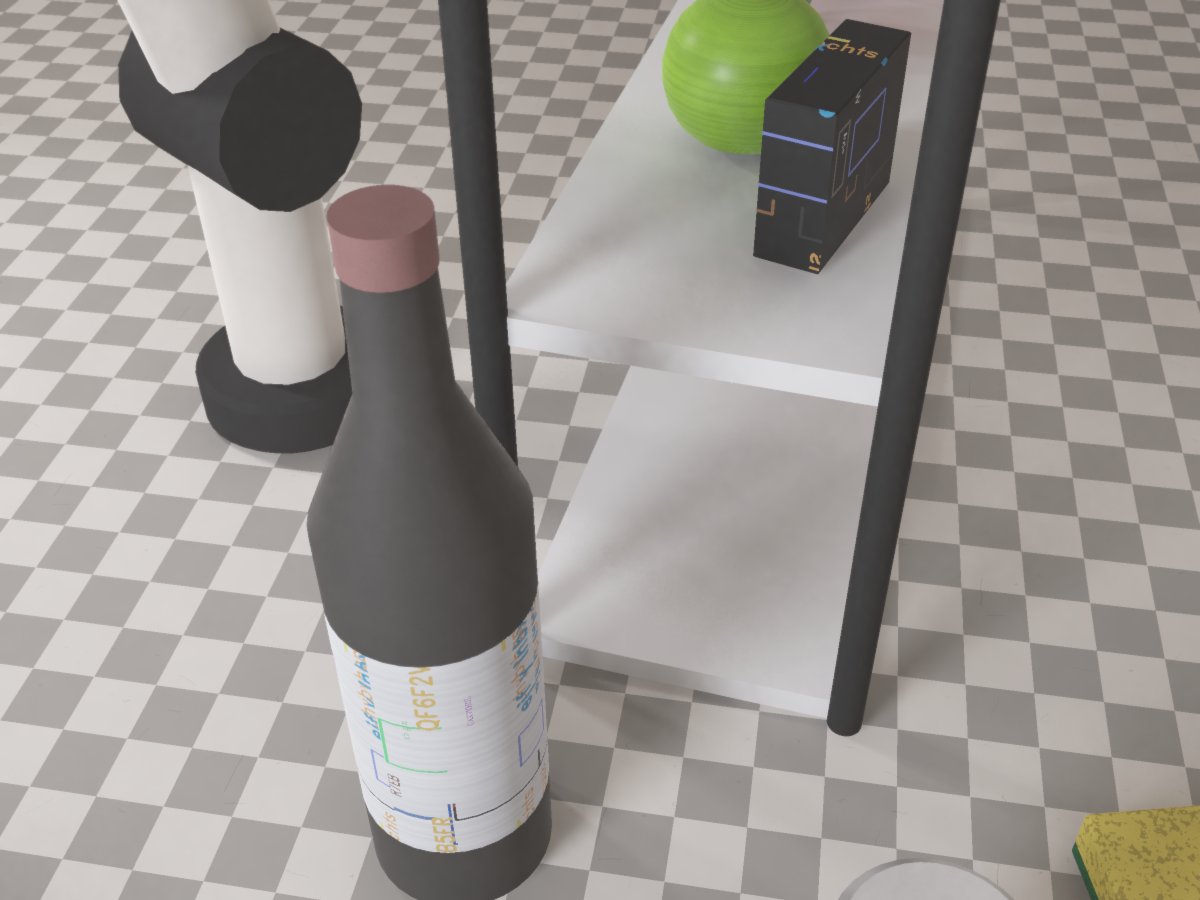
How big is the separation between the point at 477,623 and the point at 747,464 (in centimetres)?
31.5

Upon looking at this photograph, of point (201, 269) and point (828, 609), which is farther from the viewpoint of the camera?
point (201, 269)

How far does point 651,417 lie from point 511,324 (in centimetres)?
25.1

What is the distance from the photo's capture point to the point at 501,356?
52.0 cm

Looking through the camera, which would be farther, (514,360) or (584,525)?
(514,360)

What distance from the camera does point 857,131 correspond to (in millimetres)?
518

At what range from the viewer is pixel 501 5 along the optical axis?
123.0cm

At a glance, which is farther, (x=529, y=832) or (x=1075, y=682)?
(x=1075, y=682)

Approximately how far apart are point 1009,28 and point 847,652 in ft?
2.648

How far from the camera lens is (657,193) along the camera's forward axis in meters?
0.583

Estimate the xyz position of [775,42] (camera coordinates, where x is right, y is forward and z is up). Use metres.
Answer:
(0.073, 0.558, 0.170)

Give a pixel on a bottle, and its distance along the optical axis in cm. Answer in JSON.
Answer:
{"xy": [428, 578], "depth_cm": 41.8}

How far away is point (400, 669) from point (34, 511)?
14.49 inches

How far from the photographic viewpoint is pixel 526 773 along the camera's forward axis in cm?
50.9

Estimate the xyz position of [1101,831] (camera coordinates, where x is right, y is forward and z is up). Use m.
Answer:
(0.201, 0.535, -0.153)

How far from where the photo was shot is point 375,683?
1.491 ft

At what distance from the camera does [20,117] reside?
1070 mm

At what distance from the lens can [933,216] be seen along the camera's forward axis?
0.427m
